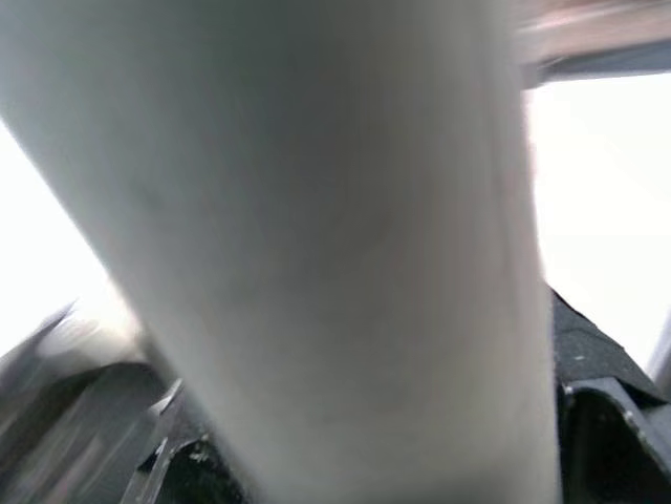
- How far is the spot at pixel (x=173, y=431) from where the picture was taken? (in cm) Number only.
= 6.5
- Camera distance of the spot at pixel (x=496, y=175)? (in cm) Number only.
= 5.6
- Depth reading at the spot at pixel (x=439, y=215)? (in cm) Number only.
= 5.3
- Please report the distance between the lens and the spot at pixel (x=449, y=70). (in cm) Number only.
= 4.9
